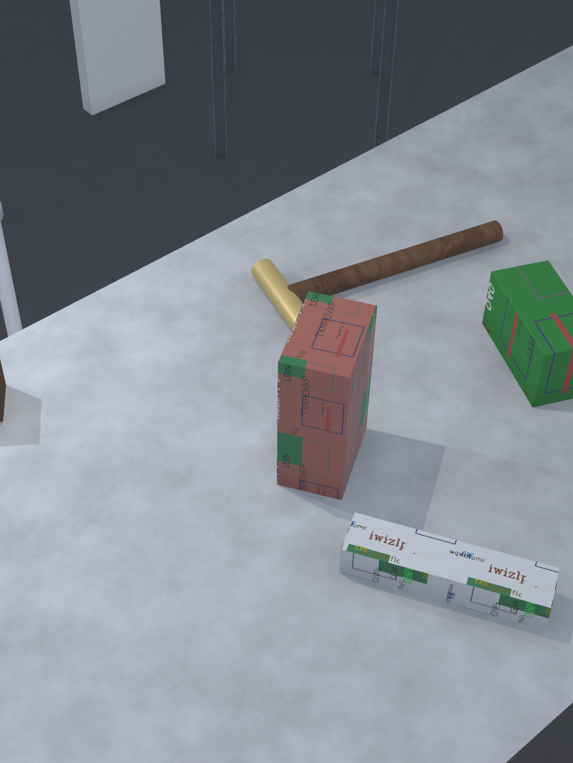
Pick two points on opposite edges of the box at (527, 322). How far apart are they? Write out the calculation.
Physical size ~ 14.1 cm
Edge pixels: (527, 264), (527, 398)
Size in pixels = 398 - 264 = 134 px
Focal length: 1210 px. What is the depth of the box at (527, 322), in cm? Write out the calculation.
Distance = focal length * physical size / size in pixels = 1210 * 14.1 / 134 = 127.3 cm
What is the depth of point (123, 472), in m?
1.150
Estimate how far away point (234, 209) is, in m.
2.764
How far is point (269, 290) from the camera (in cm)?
130.3
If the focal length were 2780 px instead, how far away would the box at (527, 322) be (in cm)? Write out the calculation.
Distance = focal length * physical size / size in pixels = 2780 * 14.1 / 134 = 292.5 cm
